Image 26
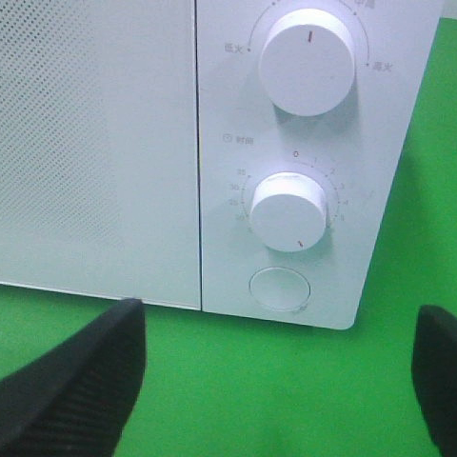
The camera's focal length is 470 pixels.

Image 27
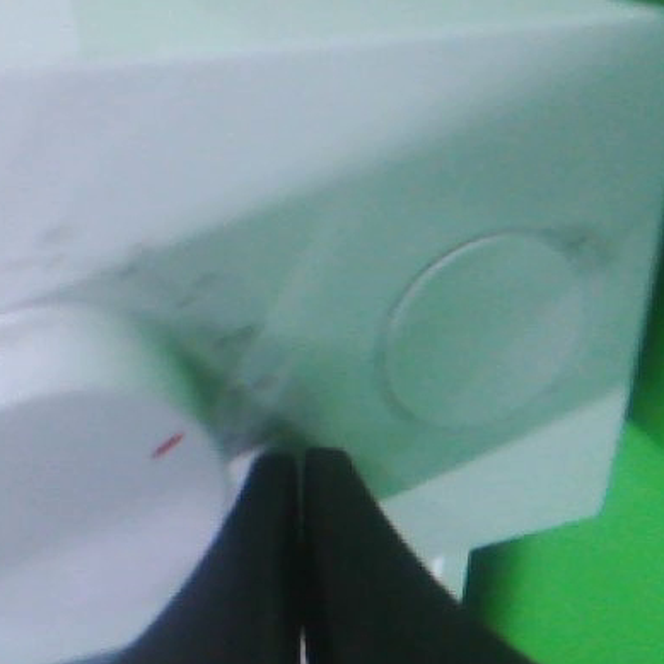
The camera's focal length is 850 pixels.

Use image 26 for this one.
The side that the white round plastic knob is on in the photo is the right.
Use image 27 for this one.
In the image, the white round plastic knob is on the left.
